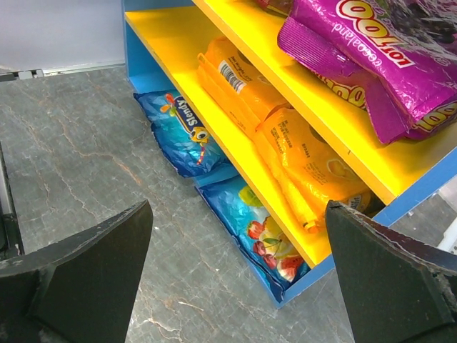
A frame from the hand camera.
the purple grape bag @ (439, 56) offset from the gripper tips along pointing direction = 4.2 in
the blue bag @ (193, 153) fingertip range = 13.5 in
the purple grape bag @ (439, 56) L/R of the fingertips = right
